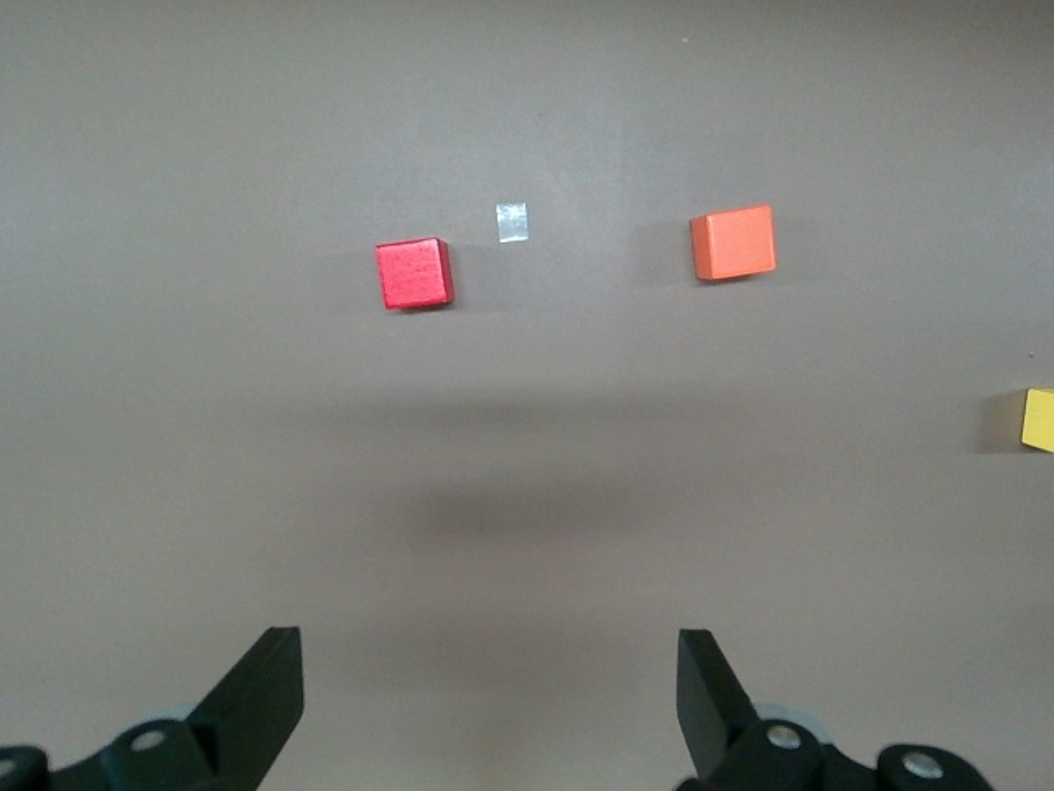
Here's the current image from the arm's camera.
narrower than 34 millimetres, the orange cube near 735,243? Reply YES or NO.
NO.
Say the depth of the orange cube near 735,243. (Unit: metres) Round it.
Around 0.48 metres.
